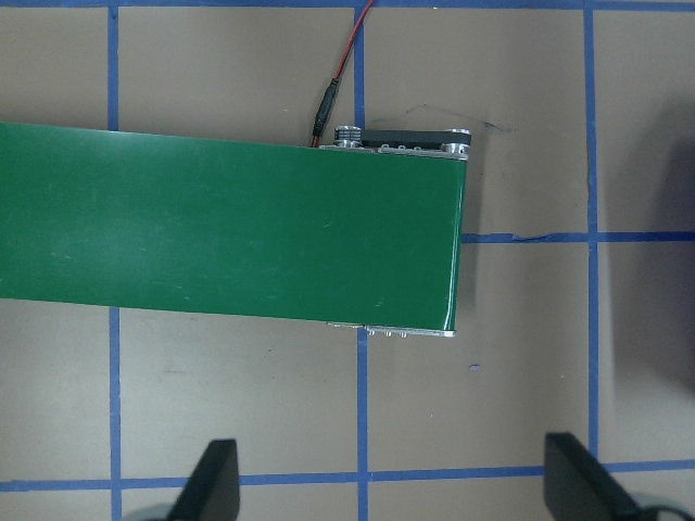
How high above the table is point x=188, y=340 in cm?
approximately 0.0 cm
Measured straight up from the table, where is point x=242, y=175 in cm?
approximately 6.9 cm
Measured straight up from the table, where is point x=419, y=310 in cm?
approximately 7.3 cm
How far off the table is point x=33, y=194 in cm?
approximately 6.9 cm
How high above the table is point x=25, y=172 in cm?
approximately 6.9 cm
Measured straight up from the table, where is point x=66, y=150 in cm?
approximately 6.8 cm
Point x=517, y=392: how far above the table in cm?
approximately 0.0 cm
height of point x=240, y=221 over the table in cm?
approximately 6.9 cm
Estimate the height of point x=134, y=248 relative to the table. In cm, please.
approximately 6.9 cm
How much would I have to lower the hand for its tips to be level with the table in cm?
approximately 35.0 cm
